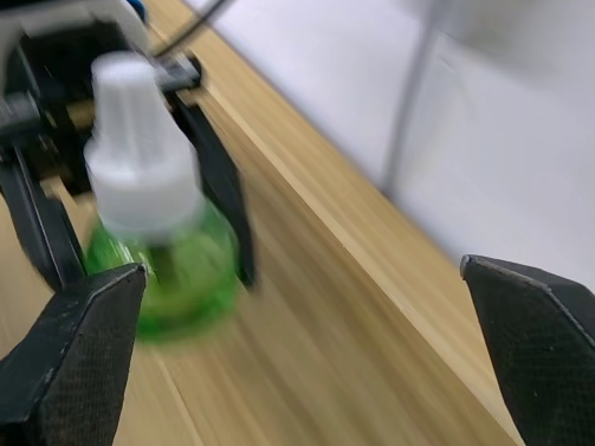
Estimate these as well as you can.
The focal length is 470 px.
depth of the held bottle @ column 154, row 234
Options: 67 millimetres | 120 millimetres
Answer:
120 millimetres
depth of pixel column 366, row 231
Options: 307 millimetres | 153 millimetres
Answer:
307 millimetres
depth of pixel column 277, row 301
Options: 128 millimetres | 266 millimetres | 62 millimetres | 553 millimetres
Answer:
266 millimetres
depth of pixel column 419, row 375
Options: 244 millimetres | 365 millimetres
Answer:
244 millimetres
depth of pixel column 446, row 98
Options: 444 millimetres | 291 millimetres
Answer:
291 millimetres
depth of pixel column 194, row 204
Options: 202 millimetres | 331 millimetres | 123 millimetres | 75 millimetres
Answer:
123 millimetres
